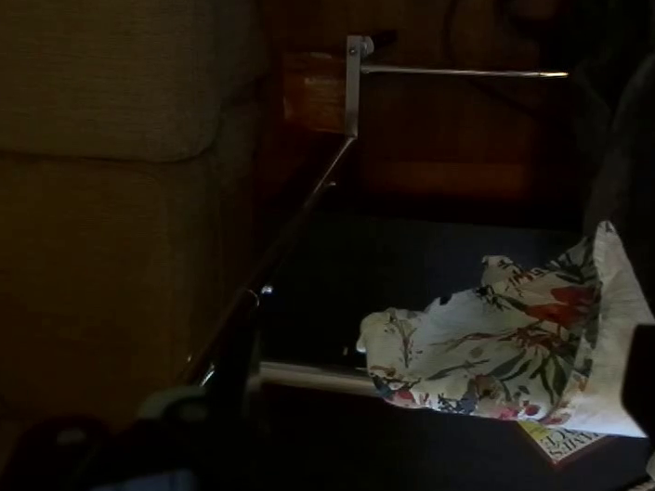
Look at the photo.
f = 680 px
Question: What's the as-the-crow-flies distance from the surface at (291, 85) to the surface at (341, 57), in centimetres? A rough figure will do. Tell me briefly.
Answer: About 12 cm.

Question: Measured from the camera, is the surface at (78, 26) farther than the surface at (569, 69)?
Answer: no

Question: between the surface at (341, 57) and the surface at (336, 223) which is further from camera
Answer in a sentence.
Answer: The surface at (341, 57), it's more distant.

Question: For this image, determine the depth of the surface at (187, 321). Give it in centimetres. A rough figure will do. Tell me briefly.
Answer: Looks like 109 cm.

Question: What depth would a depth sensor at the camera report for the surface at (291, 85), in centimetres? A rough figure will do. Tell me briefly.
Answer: Around 133 cm.

